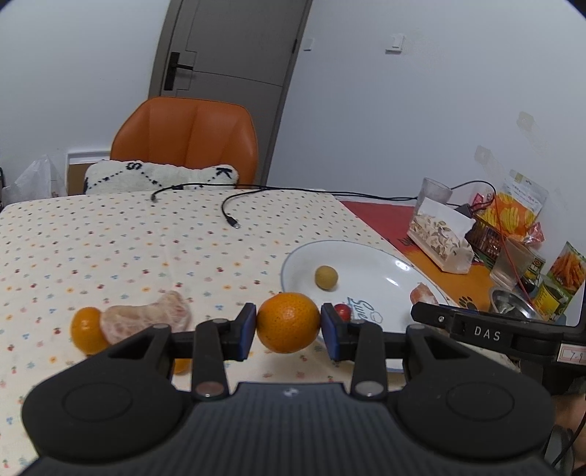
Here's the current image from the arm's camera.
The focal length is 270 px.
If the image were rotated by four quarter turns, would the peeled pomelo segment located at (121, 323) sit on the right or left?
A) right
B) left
B)
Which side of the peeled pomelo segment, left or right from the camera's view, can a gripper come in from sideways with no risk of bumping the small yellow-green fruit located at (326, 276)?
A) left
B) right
A)
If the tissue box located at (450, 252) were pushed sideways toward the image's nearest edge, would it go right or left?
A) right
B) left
A)
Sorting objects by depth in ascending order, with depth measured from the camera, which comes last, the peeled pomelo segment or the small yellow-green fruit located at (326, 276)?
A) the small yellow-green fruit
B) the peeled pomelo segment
A)
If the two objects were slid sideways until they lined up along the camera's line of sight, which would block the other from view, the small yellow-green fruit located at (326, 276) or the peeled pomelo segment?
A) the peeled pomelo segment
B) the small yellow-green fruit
A)
